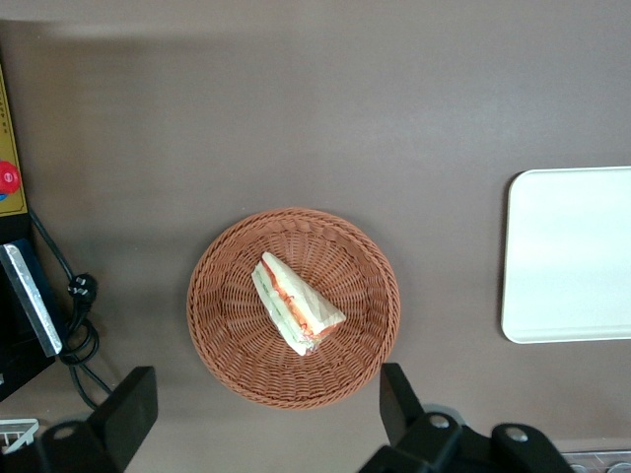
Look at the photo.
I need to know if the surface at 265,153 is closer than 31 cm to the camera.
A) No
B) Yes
A)

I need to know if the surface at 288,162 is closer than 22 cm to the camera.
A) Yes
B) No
B)

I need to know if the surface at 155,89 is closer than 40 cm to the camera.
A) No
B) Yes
A)

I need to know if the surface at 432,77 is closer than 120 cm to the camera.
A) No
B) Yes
B)

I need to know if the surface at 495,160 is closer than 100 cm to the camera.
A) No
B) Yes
B)

